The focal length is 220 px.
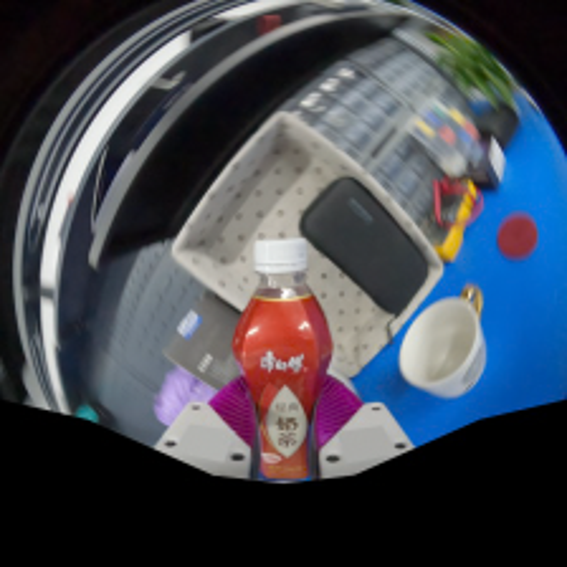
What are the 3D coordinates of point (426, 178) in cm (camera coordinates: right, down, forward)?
(28.9, -21.2, 34.3)

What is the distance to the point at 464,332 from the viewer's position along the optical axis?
0.17m

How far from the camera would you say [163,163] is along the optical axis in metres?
0.25

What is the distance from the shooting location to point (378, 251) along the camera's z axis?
0.28 m

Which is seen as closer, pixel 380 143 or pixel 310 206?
pixel 310 206

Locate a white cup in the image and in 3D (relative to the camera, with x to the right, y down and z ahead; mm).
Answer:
(446, 348), at (188, 77, 196)

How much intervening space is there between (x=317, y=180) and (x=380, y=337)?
0.908 ft

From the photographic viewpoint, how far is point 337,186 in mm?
262

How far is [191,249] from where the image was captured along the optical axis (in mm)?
297

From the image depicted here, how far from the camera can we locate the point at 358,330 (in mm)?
394

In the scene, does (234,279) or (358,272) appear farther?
(234,279)

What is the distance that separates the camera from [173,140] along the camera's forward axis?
0.23 metres

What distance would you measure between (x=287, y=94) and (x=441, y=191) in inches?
16.75

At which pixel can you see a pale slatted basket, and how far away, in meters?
(274, 153), 0.310 meters

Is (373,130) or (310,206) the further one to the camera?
(373,130)

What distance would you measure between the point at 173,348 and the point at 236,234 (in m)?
0.22

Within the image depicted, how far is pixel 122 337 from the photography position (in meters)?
0.60

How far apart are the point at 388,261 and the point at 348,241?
0.232 feet

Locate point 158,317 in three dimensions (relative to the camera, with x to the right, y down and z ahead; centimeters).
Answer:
(-38.4, 10.7, 58.5)
